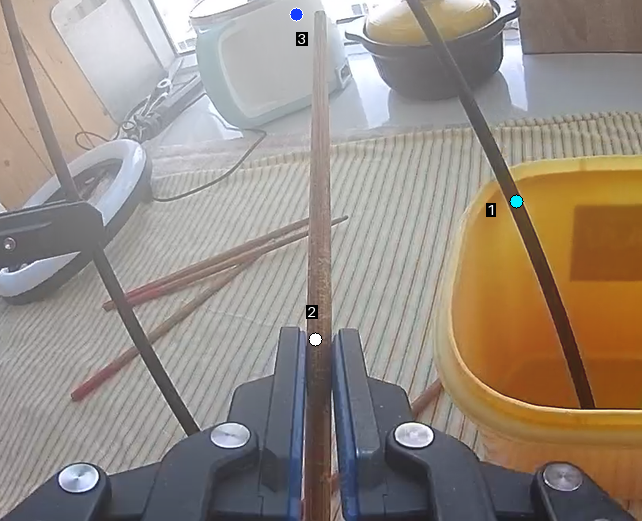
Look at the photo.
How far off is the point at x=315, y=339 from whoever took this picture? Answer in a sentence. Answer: It's 0.121 metres away.
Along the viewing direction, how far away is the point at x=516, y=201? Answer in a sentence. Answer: The depth is 0.182 metres.
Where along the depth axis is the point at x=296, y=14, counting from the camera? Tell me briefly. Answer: 0.494 metres, roughly.
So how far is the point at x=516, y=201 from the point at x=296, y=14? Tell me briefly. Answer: approx 0.414 metres
